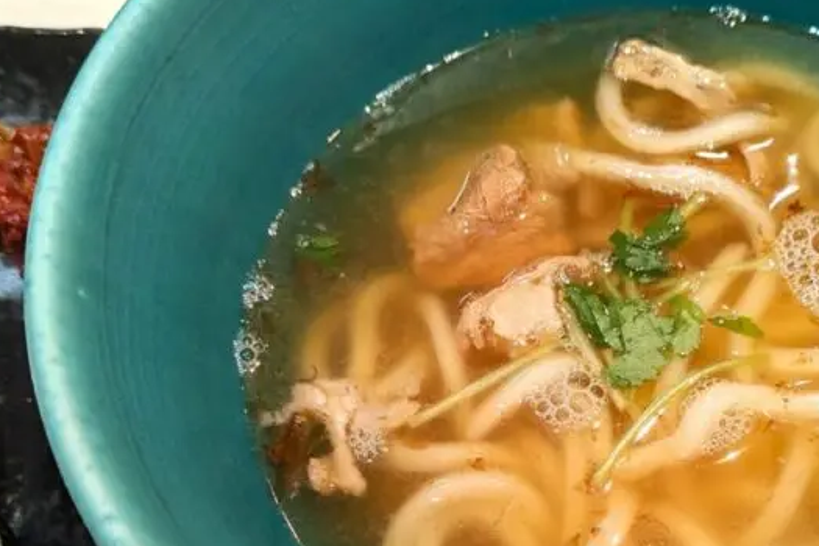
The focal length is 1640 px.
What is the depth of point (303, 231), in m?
0.290
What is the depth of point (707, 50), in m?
0.310
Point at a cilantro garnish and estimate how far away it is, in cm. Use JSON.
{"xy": [635, 331], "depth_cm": 28.9}
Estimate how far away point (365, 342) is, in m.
0.292
